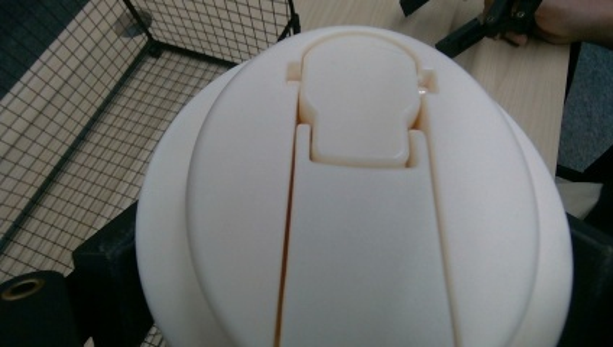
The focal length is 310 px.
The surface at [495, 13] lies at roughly 27.2 cm from the camera.
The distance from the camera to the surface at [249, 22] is 40.1 cm.
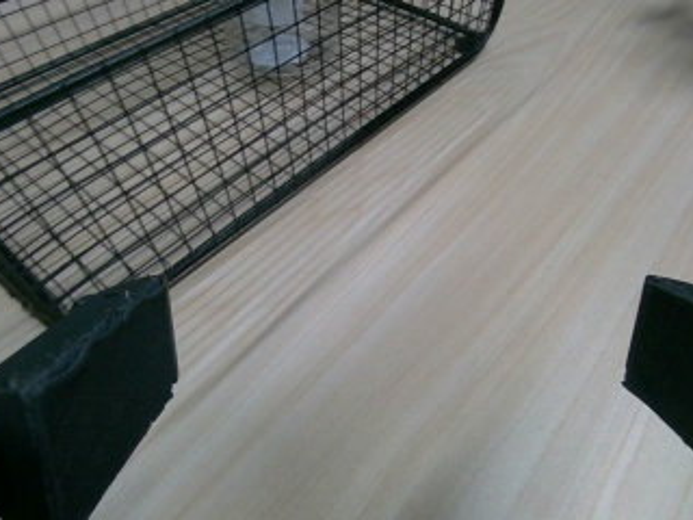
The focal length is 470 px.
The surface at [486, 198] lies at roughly 25.2 cm from the camera.
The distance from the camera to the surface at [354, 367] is 19.6 cm.
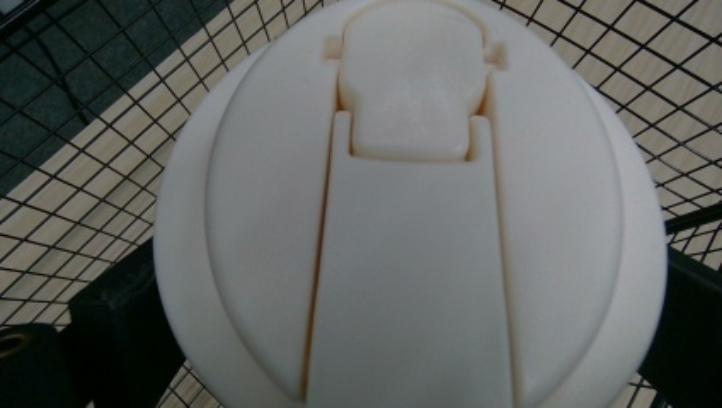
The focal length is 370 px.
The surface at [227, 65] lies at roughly 28.0 cm from the camera.
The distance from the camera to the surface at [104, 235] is 24.0 cm.
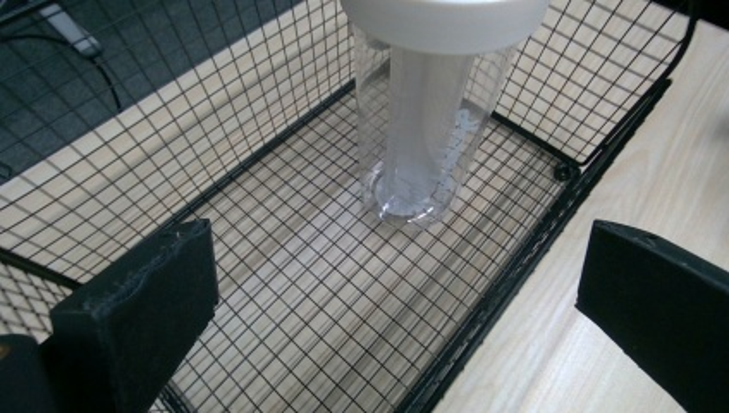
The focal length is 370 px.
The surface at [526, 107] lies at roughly 33.8 cm from the camera.
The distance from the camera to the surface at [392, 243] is 27.3 cm.
